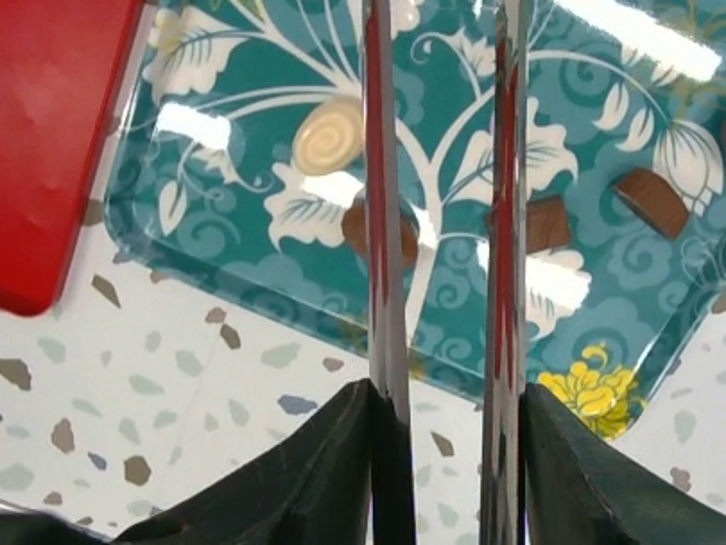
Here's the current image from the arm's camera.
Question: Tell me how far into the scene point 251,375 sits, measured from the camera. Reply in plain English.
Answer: Looking through the camera, point 251,375 is about 36.1 centimeters away.

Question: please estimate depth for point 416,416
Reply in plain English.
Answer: In this image, the depth of point 416,416 is roughly 36.1 centimeters.

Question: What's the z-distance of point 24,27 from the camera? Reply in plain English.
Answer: From where the picture was taken, point 24,27 is about 31.5 centimeters away.

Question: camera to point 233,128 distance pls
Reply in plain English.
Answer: From the lens, point 233,128 is about 31.7 centimeters away.

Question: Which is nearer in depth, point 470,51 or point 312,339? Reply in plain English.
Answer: Between point 470,51 and point 312,339, the one more in the foreground is point 470,51.

